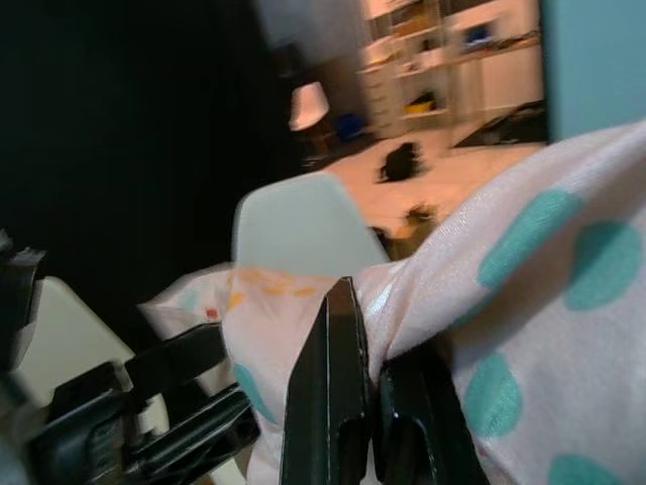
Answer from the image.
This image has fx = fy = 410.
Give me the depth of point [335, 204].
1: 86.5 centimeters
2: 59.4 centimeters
1
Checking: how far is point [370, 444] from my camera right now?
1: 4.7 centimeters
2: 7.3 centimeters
2
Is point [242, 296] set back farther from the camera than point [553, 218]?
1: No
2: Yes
2
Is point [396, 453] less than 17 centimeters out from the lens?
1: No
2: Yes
2
